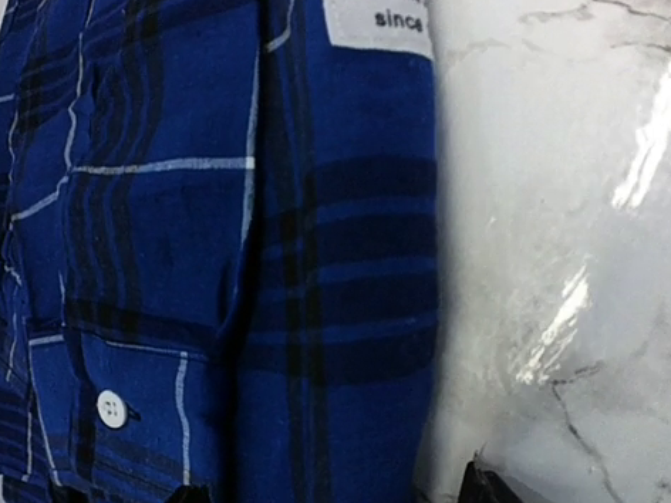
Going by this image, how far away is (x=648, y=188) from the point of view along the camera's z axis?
3.07 inches

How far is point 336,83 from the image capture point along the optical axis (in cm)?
8.8

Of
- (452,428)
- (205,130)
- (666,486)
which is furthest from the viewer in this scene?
(205,130)

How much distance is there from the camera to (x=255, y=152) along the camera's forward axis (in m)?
0.12

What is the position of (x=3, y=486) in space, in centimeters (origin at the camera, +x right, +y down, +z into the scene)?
(-19.8, 14.0, 22.2)

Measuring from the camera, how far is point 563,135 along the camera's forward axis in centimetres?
8.7

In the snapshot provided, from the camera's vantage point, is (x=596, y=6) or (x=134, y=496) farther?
(x=134, y=496)

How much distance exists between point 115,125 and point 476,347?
120 millimetres

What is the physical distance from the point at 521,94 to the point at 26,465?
0.28 m

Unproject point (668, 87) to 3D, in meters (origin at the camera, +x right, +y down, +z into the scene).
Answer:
(0.064, -0.032, 0.075)

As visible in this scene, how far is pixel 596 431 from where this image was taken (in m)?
0.08

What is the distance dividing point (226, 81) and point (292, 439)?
89 mm

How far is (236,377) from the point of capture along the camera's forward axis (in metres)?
0.12

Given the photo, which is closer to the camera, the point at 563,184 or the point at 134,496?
the point at 563,184

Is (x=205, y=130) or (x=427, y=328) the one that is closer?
(x=427, y=328)

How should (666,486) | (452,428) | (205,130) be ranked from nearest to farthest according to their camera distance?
(666,486) → (452,428) → (205,130)

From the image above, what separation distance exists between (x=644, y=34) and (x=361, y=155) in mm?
63

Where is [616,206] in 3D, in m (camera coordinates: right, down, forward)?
(0.053, -0.009, 0.082)

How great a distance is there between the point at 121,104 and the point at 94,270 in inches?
2.04

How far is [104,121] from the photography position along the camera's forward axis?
0.465ft

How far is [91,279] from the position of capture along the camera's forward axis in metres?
0.14

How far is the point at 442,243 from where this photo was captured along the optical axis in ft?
0.33

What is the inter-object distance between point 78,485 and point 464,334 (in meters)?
0.14
